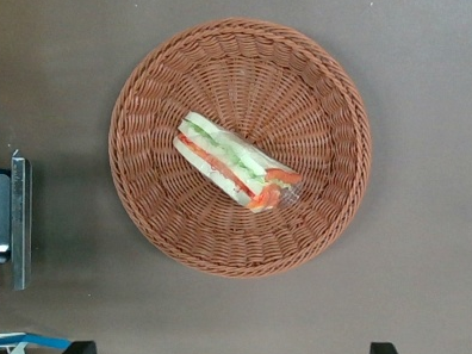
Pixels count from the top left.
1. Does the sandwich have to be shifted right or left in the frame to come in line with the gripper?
right
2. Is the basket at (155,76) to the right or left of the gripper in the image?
left
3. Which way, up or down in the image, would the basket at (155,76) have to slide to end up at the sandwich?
down
